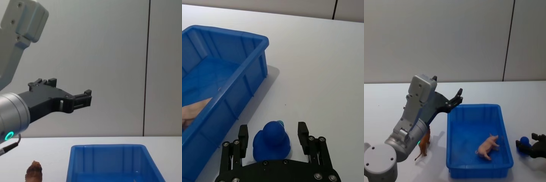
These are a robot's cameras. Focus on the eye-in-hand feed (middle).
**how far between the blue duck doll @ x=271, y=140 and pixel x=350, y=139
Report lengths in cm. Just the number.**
10.7

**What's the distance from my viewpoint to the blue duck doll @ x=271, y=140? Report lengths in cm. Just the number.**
16.3

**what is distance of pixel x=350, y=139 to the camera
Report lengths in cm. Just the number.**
19.5

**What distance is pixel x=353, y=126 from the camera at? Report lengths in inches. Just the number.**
8.1

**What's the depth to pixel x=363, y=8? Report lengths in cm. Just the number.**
34.7

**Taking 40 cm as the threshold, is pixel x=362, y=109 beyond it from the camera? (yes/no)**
no

